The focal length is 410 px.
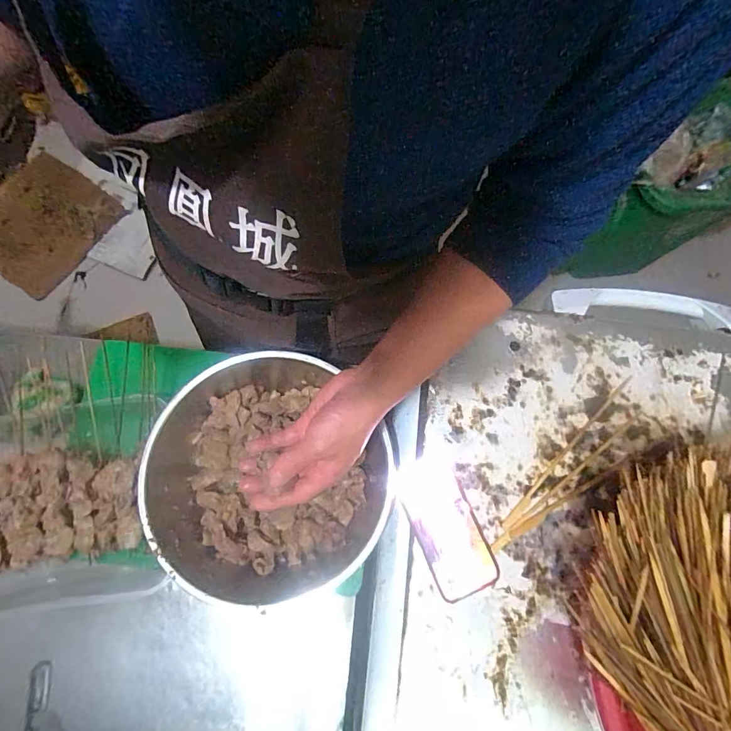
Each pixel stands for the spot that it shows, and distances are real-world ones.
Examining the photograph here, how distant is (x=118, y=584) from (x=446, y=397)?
0.527 meters

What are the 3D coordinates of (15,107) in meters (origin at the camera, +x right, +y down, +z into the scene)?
(-0.291, -0.214, 0.339)

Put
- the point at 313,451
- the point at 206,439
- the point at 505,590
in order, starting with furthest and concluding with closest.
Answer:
the point at 206,439 → the point at 505,590 → the point at 313,451

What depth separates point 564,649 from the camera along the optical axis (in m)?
0.500

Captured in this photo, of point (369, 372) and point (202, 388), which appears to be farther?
point (202, 388)

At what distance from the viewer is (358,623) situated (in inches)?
21.61

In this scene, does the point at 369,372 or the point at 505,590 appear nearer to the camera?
the point at 369,372

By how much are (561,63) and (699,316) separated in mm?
529

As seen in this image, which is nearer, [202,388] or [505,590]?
[505,590]

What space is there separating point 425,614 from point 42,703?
1.688ft

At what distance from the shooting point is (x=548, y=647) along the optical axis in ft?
1.638

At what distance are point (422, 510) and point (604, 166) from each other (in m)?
0.416

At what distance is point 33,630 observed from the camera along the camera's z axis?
565 mm

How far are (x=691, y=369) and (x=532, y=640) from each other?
444mm

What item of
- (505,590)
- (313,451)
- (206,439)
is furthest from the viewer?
(206,439)

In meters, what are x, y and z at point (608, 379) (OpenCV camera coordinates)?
(0.355, 0.021, 0.594)

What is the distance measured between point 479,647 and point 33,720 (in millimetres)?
575

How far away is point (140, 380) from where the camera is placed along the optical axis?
1.930 feet

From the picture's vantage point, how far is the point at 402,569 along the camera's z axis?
1.697 feet

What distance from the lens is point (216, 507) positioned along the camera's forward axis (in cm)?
53.9

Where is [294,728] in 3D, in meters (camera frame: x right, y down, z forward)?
(-0.095, 0.486, 0.545)

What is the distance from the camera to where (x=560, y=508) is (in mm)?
539

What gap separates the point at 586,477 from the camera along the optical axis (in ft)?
1.810
